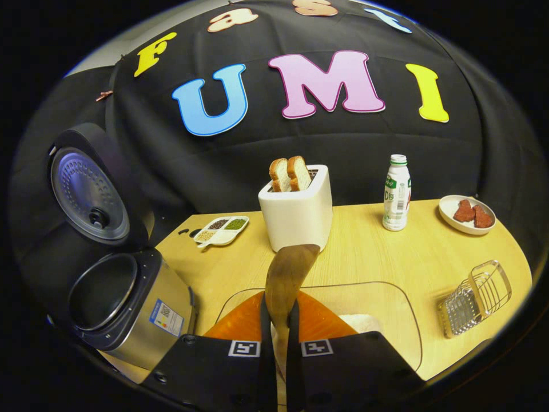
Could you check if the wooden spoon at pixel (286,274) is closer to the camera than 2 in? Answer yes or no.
no
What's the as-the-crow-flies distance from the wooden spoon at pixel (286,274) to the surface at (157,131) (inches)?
33.8 in
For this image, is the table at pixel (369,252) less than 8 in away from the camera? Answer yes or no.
no
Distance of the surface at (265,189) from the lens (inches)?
15.8 in
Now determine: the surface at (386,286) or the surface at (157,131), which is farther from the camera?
the surface at (157,131)
